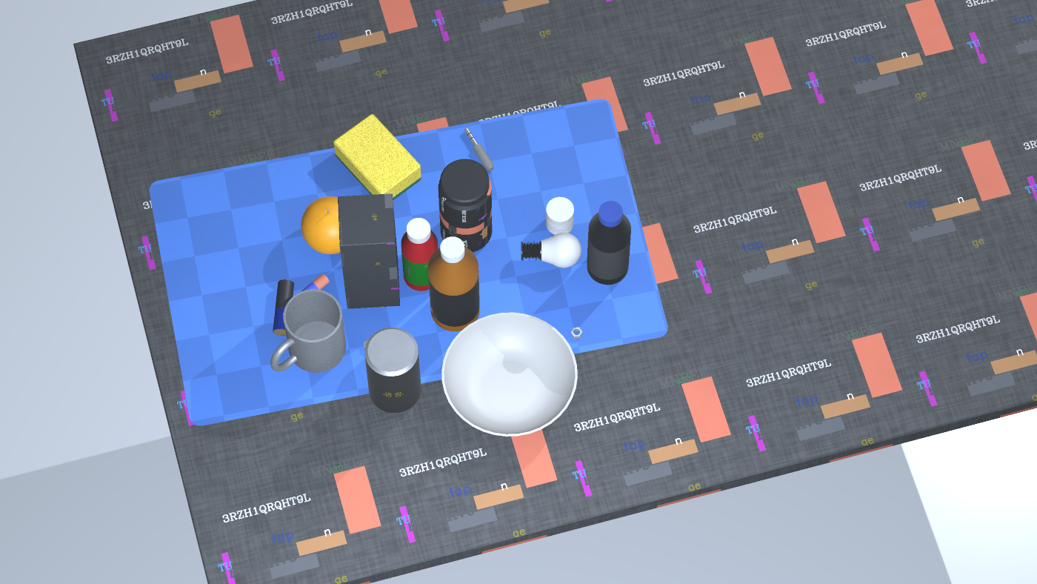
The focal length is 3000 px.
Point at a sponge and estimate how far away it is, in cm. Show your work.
Location: (377, 158)
Endpoints: (350, 130), (405, 190)
Size in the image = sqrt((405 - 350)^2 + (190 - 130)^2) = 81 px
True size ≈ 10.9 cm
Distance from the camera = focal length * true size / size in the image = 3000 * 10.9 / 81 = 403.7 cm
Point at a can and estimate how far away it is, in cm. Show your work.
Location: (392, 370)
Endpoints: (367, 372), (419, 368)
Size in the image = sqrt((419 - 367)^2 + (372 - 368)^2) = 52 px
True size ≈ 6.4 cm
Distance from the camera = focal length * true size / size in the image = 3000 * 6.4 / 52 = 369.2 cm
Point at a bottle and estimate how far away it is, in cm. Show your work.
Location: (454, 285)
Endpoints: (429, 284), (479, 283)
Size in the image = sqrt((479 - 429)^2 + (284 - 283)^2) = 50 px
True size ≈ 6.2 cm
Distance from the camera = focal length * true size / size in the image = 3000 * 6.2 / 50 = 372.0 cm
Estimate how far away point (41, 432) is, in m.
4.699
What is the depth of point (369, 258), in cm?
371.9
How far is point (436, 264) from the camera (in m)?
3.714
